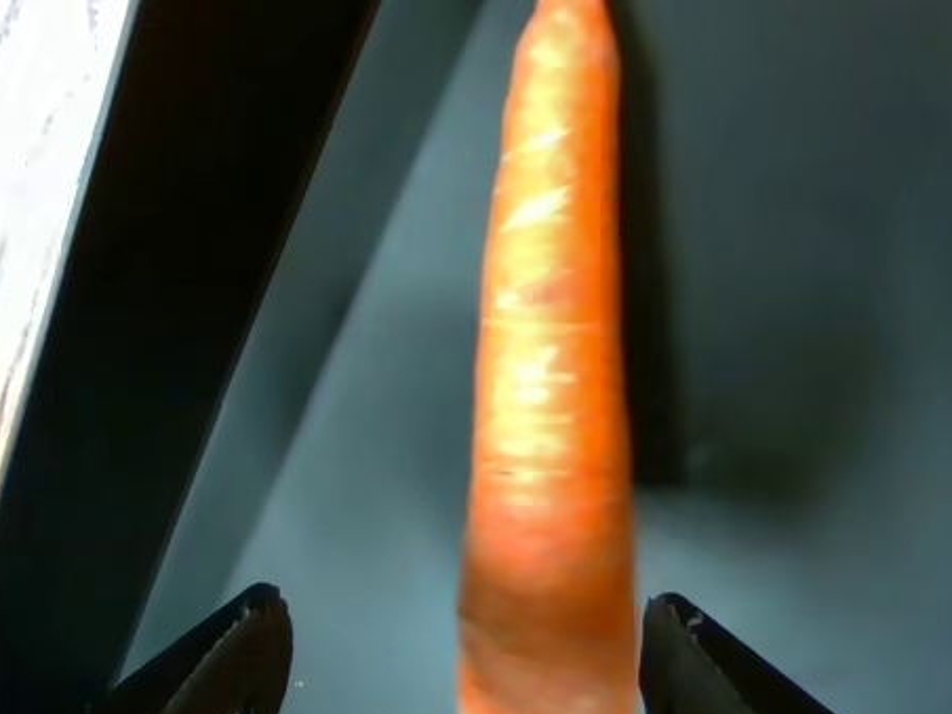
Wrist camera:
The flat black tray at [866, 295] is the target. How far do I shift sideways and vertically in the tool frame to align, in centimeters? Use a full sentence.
The sideways and vertical offset from the gripper's axis to the flat black tray at [866, 295] is 6.2 centimetres to the right and 3.8 centimetres up.
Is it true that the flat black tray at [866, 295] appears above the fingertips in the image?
Yes.
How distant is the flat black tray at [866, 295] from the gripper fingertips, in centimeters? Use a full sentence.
The flat black tray at [866, 295] is located 7.8 centimetres from the end effector's fingertips.
